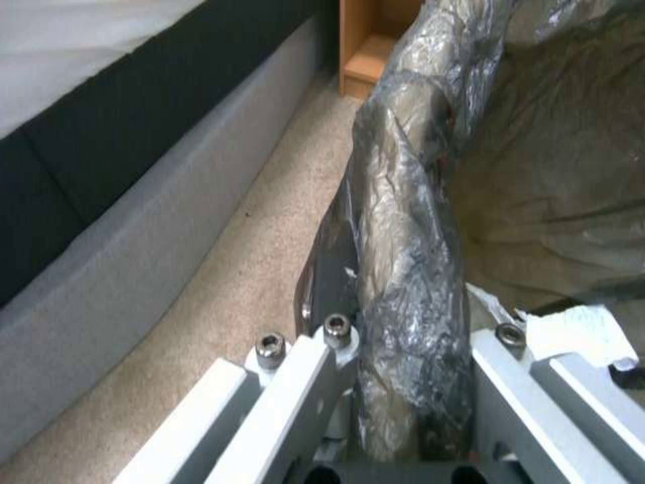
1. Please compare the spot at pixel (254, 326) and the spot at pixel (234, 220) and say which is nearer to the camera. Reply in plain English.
The spot at pixel (254, 326), by the look of it.
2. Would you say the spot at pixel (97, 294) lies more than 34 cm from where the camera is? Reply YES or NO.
YES
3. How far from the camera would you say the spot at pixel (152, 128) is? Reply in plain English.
48 cm from the camera.
